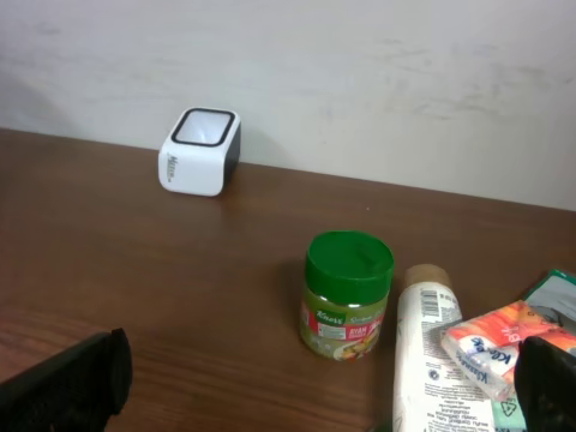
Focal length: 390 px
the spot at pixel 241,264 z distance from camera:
411 millimeters
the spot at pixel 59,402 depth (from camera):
76 millimeters
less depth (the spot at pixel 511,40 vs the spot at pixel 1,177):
the spot at pixel 511,40
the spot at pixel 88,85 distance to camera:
656 millimeters
